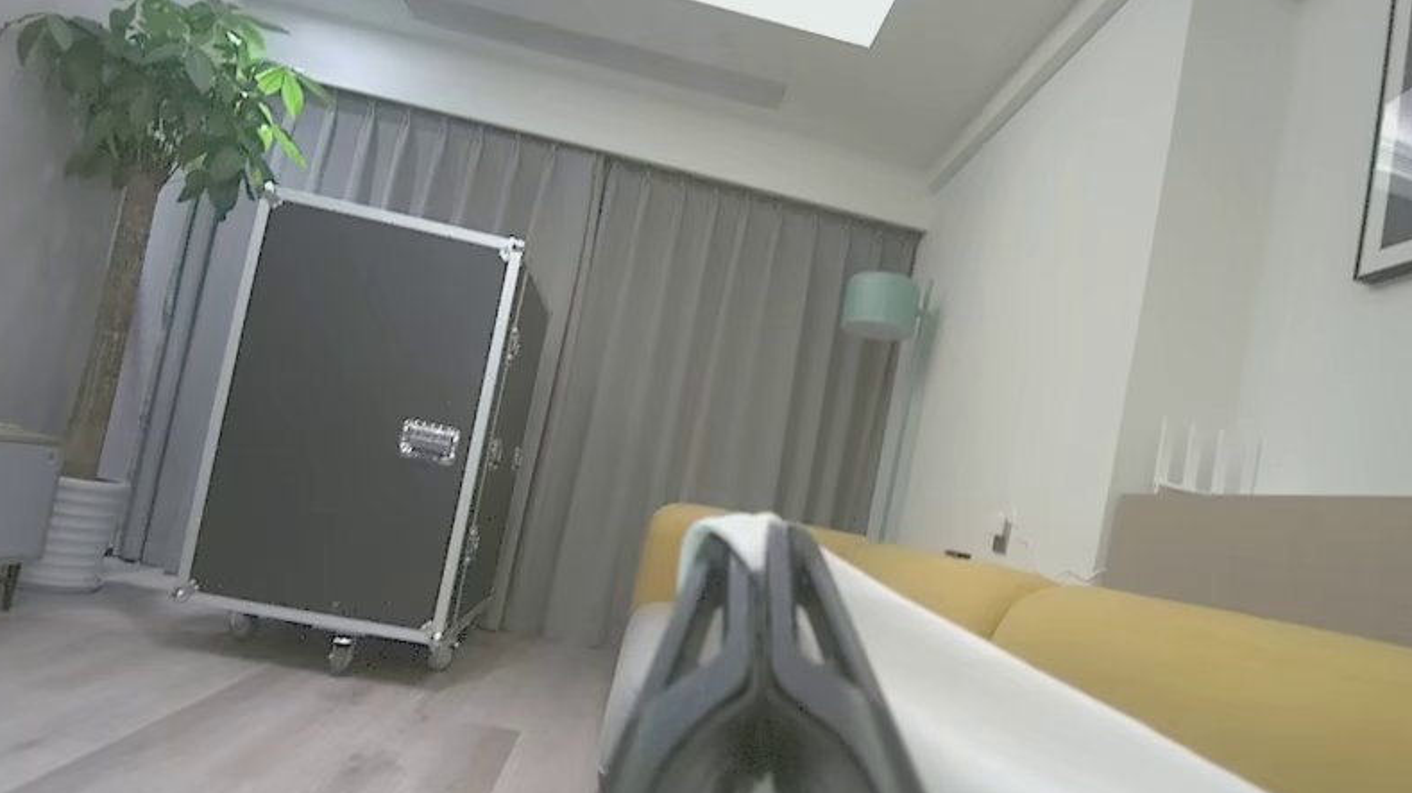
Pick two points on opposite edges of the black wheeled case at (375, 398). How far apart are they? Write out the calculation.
True size ≈ 117.3 cm
Opposite edges: (325, 633), (414, 218)
Size in the image = sqrt((414 - 325)^2 + (633 - 218)^2) = 424 px
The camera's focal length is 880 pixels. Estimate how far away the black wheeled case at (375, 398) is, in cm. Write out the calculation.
Depth = focal length * true size / size in the image = 880 * 117.3 / 424 = 243.5 cm
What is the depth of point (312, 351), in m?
2.386
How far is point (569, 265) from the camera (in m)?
3.602
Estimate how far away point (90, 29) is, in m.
2.453
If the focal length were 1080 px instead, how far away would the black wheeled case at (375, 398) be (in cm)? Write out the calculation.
Depth = focal length * true size / size in the image = 1080 * 117.3 / 424 = 298.8 cm
